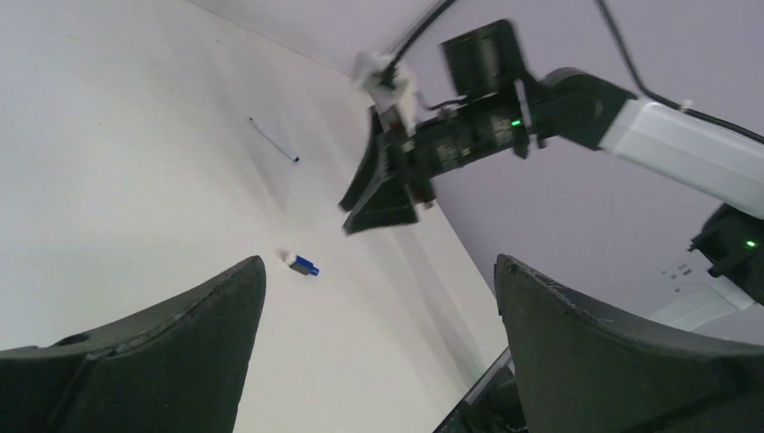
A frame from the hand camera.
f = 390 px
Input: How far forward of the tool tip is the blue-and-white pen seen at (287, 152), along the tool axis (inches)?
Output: about 13.5 inches
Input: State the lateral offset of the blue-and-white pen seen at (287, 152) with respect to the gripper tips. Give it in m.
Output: left by 0.135 metres
